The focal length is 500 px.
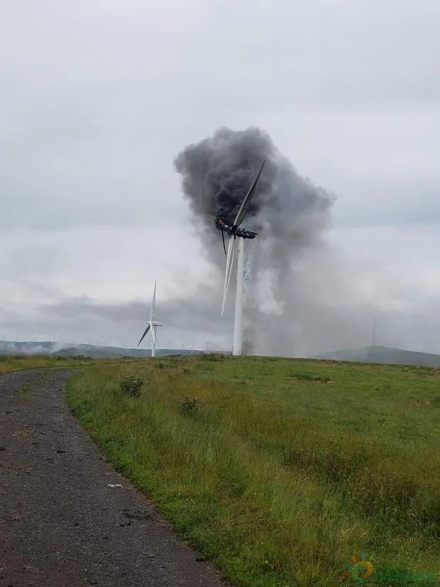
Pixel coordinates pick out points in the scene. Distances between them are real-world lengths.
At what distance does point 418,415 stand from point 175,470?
66.5 ft

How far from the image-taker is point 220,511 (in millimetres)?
9531

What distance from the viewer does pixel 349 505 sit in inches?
481

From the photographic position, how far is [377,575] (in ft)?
24.3

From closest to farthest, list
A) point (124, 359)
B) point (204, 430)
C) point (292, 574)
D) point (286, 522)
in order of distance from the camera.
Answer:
point (292, 574) → point (286, 522) → point (204, 430) → point (124, 359)

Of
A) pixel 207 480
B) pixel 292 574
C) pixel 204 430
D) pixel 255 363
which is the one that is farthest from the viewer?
pixel 255 363

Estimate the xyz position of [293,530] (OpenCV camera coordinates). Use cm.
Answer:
(129, 418, 886)

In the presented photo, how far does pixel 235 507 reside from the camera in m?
9.89

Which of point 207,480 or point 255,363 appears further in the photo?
point 255,363

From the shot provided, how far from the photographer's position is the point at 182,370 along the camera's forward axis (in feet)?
152

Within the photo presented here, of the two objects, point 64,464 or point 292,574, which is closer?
point 292,574

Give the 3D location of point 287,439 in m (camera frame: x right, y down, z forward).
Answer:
(2.39, 5.15, 17.72)

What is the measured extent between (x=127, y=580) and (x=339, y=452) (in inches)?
418

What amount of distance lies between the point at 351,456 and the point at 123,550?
9.90 metres

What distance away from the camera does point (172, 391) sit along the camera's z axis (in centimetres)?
2783

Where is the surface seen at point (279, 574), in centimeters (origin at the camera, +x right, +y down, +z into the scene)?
(87, 406, 727)

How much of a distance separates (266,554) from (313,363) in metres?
72.4

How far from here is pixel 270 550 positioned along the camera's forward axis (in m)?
7.85

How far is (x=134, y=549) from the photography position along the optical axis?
25.7ft

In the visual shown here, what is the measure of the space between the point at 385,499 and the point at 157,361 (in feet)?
173

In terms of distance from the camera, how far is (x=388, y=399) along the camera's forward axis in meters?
35.9

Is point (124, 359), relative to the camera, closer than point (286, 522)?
No

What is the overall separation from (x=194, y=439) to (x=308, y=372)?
4122cm
